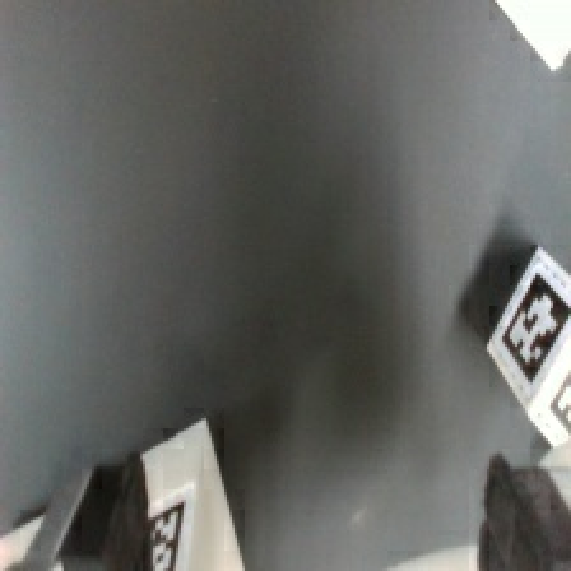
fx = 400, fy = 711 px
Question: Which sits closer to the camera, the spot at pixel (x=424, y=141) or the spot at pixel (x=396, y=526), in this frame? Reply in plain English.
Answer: Pretty sure it's the spot at pixel (x=424, y=141).

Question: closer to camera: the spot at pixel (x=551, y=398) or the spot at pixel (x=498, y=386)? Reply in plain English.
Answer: I'd say the spot at pixel (x=551, y=398).

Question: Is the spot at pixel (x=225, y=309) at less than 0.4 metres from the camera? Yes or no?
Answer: Yes.

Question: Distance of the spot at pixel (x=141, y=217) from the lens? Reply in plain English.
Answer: I'd estimate 0.147 metres.

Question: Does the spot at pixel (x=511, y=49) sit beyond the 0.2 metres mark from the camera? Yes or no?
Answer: No.

